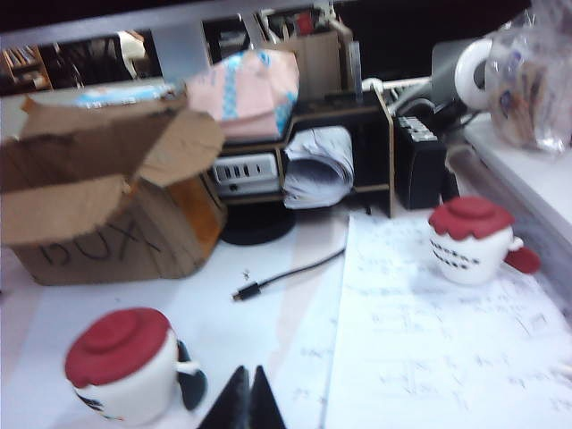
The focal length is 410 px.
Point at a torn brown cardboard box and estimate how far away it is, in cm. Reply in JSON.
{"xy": [110, 201], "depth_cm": 32.0}
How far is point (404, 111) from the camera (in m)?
0.68
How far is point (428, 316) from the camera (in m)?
0.34
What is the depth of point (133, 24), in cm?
48.1
